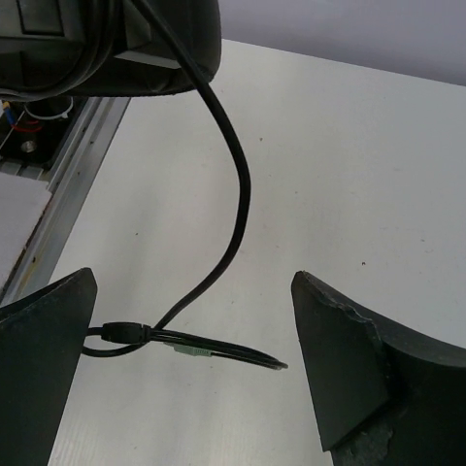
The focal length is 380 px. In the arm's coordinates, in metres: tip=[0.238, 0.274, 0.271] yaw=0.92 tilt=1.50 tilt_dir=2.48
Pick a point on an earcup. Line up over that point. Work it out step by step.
Earcup: pixel (131, 44)
Going straight down, the gripper lands at: (166, 408)
Gap right in the image: about -0.026 m
Gap up in the image: about 0.027 m
Image right, in the arm's axes = (cos(yaw), sin(yaw)) = (cos(0.92), sin(0.92)) = (0.606, 0.796)
Image up, in the arm's axes = (-sin(yaw), cos(yaw)) = (-0.796, 0.606)
Move = gap right * image right + gap up * image up = -0.026 * (0.606, 0.796) + 0.027 * (-0.796, 0.606) = (-0.037, -0.004) m
Target = tip + move = (0.238, 0.274) + (-0.037, -0.004) = (0.201, 0.270) m
Length of the move = sqrt((-0.037)^2 + (-0.004)^2) = 0.037 m
Lined up before moving (within 0.02 m)? 0.037 >= 0.02, so no
